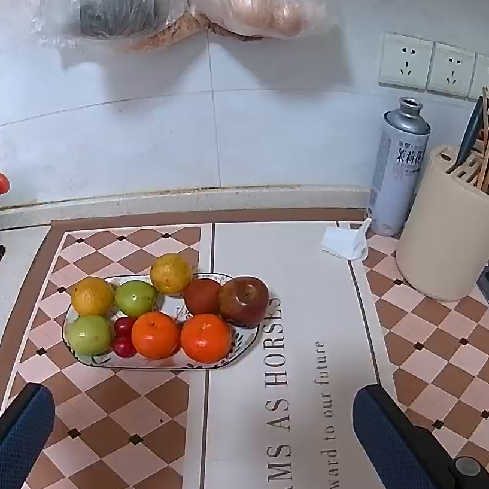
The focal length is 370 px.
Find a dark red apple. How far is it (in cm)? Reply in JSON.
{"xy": [245, 300], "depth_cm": 44.7}
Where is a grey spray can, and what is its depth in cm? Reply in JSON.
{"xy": [398, 166], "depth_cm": 50.3}
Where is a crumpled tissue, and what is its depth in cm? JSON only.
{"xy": [345, 240], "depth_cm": 59.4}
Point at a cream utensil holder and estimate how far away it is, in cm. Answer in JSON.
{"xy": [452, 240], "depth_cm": 42.8}
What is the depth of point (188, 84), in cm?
51.3
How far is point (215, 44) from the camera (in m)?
0.460
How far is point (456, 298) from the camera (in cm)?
49.3
